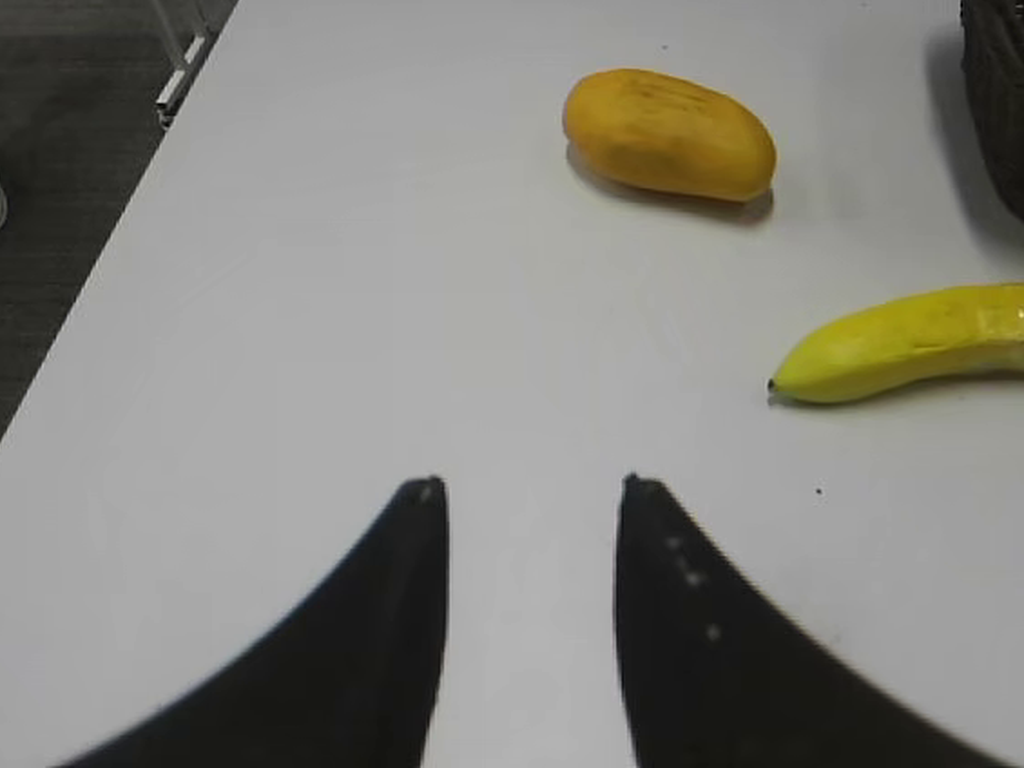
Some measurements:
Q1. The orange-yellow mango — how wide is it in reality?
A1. 0.06 m

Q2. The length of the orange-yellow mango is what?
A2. 0.10 m

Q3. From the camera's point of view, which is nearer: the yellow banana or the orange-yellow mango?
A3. the yellow banana

